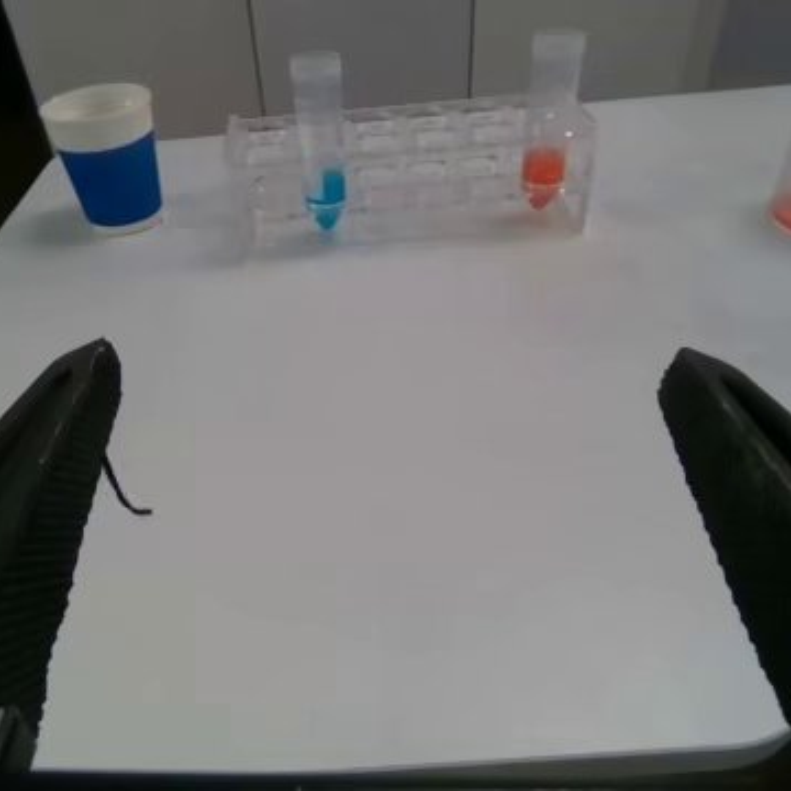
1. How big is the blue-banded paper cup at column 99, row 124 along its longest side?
It's 10.7 centimetres long.
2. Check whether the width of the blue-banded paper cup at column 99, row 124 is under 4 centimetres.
no
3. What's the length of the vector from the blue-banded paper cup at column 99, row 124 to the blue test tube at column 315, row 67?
It comes to 15.4 centimetres.
